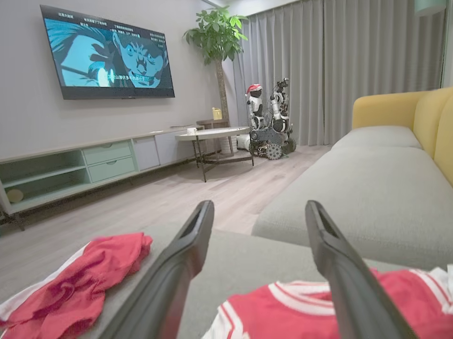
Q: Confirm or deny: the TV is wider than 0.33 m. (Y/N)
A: Y
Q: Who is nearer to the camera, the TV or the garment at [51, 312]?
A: the garment
